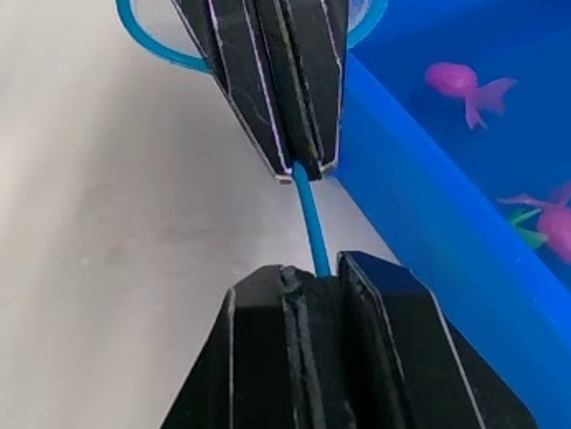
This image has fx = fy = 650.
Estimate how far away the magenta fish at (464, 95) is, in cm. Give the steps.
Physical span ≈ 3.4 cm
Endpoints: (429, 85), (503, 107)
Span in pixels = √((503 - 429)² + (107 - 85)²) = 77 px
Distance from the camera = focal length · physical span / span in pixels = 650 · 3.4 / 77 = 28.7 cm
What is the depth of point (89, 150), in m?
0.330
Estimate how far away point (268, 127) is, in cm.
10.9
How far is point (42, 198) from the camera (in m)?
0.315
